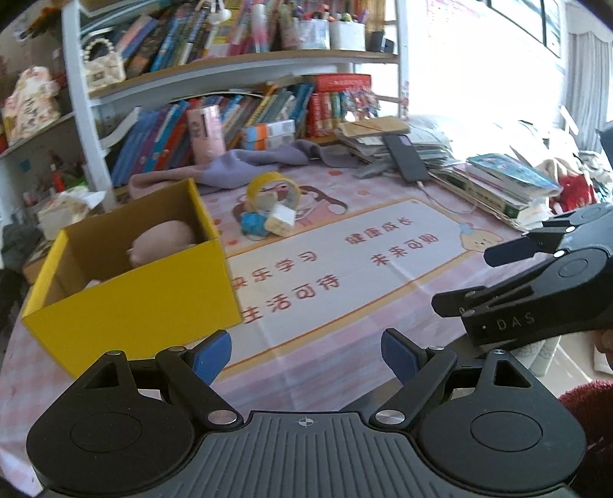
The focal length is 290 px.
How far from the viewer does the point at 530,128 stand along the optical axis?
138.8 cm

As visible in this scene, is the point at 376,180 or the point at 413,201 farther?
the point at 376,180

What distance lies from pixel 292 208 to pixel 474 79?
61.86 inches

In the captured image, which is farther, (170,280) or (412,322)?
(412,322)

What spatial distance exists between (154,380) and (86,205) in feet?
1.810

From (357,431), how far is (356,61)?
1048 millimetres

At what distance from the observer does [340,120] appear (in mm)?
907

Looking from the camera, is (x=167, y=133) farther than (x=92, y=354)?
Yes

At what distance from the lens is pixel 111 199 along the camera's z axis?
1.968 ft

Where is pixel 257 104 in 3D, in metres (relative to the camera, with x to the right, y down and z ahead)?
(-0.146, -0.466, 0.723)

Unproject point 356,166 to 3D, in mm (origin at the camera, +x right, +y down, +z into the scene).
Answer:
(128, -263, 720)

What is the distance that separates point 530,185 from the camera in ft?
1.468

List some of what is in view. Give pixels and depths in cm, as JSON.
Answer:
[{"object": "counter", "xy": [345, 307], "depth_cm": 33.8}, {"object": "yellow box", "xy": [133, 302], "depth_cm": 23.8}]

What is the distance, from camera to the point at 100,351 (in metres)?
0.242

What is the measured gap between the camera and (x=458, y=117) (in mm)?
1267

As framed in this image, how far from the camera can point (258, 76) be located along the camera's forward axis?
0.786m

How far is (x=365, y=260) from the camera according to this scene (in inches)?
16.00

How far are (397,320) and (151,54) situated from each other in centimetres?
81.9
